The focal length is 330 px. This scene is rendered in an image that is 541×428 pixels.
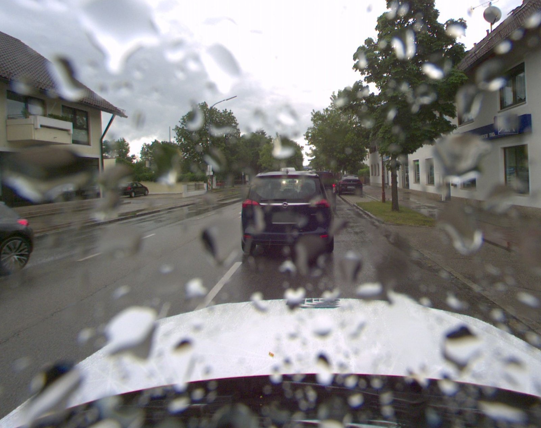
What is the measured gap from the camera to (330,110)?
3825cm

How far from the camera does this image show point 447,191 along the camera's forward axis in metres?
16.4

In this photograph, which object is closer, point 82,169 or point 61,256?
point 61,256

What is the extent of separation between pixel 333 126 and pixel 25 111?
96.4 ft

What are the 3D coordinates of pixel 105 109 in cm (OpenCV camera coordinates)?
(-1054, -678, 2204)

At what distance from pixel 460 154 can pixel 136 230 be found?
13727 mm

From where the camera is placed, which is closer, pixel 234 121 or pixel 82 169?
pixel 82 169

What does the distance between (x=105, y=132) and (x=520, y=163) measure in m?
23.6

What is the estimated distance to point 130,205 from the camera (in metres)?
22.5

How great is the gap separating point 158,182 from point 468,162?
98.0 feet

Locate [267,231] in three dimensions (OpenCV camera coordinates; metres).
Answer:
(-0.01, 0.29, 5.94)

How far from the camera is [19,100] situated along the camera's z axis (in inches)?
701

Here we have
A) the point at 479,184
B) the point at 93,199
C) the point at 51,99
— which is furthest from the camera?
the point at 93,199

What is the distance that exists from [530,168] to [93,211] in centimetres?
1959

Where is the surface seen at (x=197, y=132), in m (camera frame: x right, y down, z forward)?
(-8.65, -9.87, 40.39)

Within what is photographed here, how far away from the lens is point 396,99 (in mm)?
9894

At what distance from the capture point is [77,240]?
8086 mm

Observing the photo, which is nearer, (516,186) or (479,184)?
(516,186)

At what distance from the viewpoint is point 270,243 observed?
19.4 ft

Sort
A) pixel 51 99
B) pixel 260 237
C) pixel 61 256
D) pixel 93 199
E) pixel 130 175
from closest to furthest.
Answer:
1. pixel 260 237
2. pixel 61 256
3. pixel 51 99
4. pixel 93 199
5. pixel 130 175

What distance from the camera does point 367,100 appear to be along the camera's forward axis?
11.7 meters

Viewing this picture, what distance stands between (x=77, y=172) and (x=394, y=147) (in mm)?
21078

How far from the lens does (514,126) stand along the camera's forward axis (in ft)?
29.9
